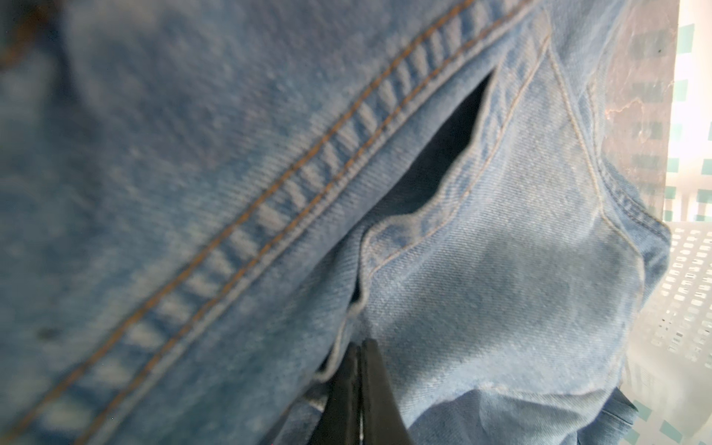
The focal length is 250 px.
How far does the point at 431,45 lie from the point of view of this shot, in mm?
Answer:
around 68 mm
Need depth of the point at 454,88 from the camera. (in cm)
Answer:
around 7.4 cm
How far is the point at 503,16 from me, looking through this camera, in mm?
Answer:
around 72 mm
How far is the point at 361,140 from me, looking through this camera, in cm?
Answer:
around 6.6 cm
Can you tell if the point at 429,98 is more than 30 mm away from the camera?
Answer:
yes
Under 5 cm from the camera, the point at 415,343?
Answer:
no
